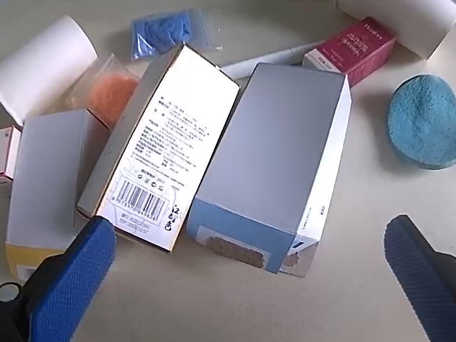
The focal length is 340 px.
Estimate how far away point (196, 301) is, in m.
0.19
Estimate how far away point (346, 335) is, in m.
0.17
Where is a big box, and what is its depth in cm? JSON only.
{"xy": [275, 162], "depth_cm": 18.5}
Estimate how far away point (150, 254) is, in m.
0.20
